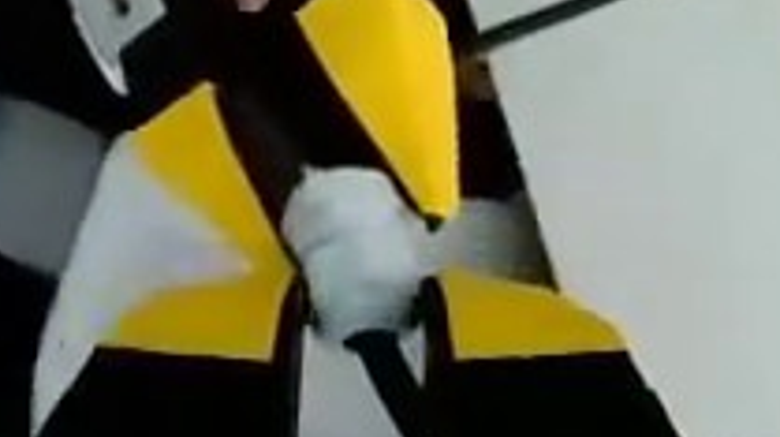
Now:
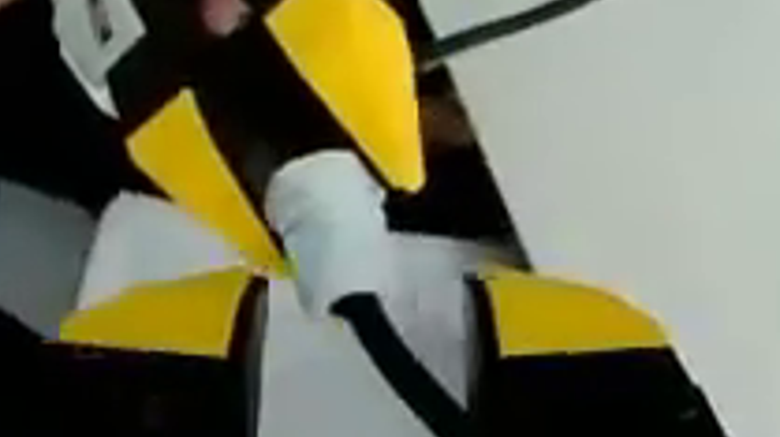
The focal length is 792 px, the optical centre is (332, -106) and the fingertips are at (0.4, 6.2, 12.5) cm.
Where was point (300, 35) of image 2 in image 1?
[332, 36]
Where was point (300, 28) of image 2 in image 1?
[333, 28]
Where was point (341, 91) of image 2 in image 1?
[374, 103]
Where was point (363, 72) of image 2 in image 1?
[399, 83]
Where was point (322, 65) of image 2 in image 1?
[355, 72]
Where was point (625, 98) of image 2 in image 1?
[660, 86]
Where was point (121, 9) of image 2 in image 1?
out of view
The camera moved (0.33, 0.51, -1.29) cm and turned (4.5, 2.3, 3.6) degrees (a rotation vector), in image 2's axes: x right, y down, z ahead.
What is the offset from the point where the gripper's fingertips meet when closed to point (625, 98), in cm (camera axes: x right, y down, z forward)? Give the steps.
In image 1: (660, 86)
Lens distortion: too large to triangulate
Estimated depth ≈ 33.5 cm
Right of the camera ≈ 13.3 cm
Down from the camera ≈ 9.3 cm
Offset = (right, down, depth) - fingertips = (13.3, 9.3, 33.5) - (0.4, 6.2, 12.5) = (12.9, 3.1, 21.0) cm
If I closed now, would that point be between the fingertips? no
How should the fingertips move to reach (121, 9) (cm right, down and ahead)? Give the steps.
In image 1: out of view, so can't triangulate
Estimated depth ≈ 19.0 cm
Right of the camera ≈ -5.2 cm
Down from the camera ≈ 2.9 cm
Offset = (right, down, depth) - fingertips = (-5.2, 2.9, 19.0) - (0.4, 6.2, 12.5) = (-5.6, -3.3, 6.5) cm
If I closed now, would that point be between the fingertips? no
